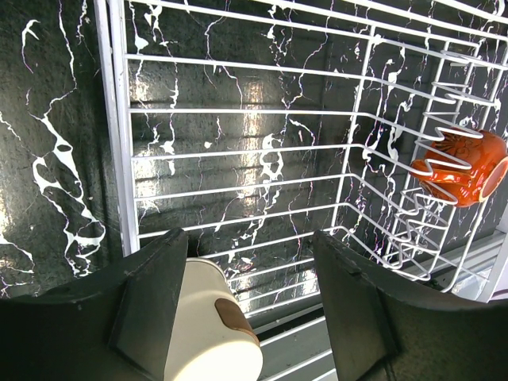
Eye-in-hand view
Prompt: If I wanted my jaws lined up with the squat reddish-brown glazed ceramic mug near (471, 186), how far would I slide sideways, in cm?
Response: 20.9 centimeters to the right

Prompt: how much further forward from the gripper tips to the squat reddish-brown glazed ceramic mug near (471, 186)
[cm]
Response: 11.5 centimeters

